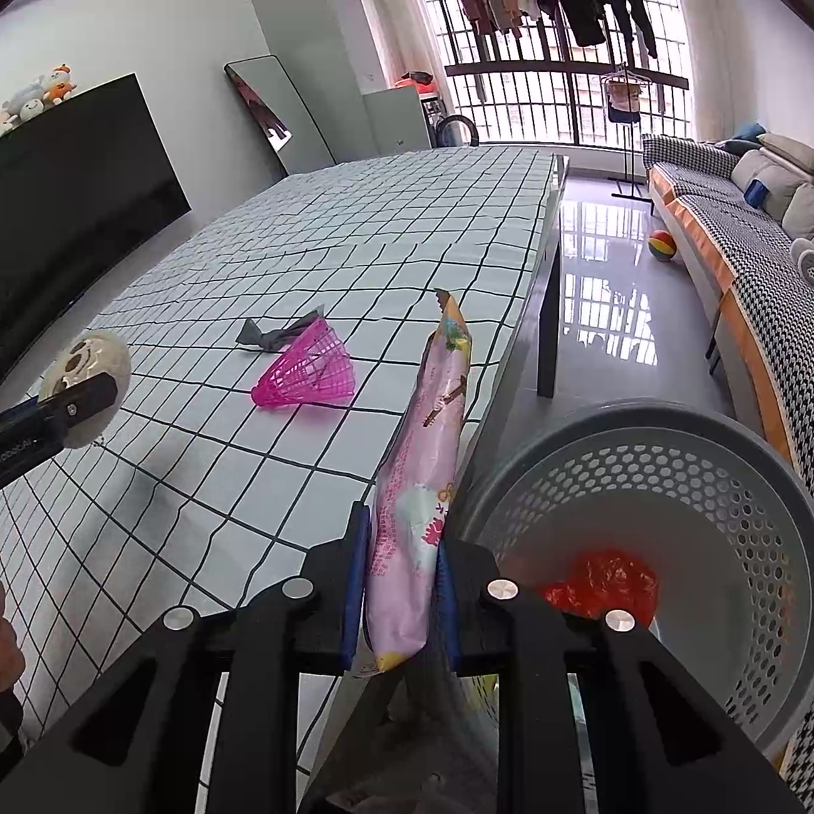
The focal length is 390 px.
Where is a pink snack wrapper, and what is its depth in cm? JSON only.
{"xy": [424, 482], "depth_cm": 10.8}
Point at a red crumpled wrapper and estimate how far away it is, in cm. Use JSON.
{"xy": [602, 579], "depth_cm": 31.9}
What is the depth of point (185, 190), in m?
1.385
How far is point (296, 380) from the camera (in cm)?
25.6
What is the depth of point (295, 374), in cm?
25.5
